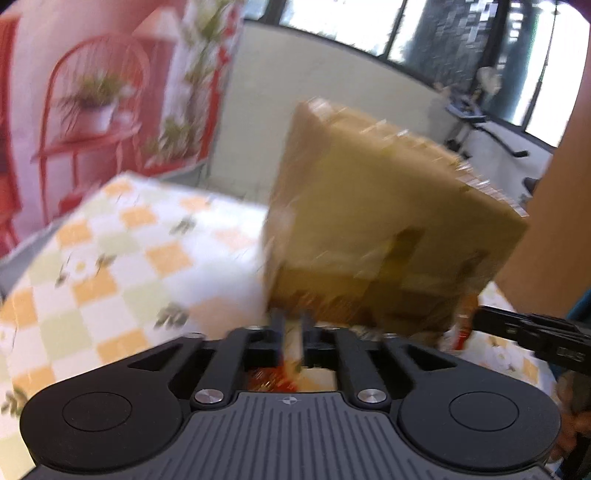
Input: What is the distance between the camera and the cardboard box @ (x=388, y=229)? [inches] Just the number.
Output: 9.6
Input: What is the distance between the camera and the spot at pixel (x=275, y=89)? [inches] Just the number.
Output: 53.7
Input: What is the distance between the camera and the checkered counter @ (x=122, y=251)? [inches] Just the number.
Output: 12.4
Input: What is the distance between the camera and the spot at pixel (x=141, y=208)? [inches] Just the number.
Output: 15.7
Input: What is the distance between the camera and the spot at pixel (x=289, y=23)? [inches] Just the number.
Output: 48.5
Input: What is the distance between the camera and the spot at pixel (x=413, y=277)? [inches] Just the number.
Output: 11.0
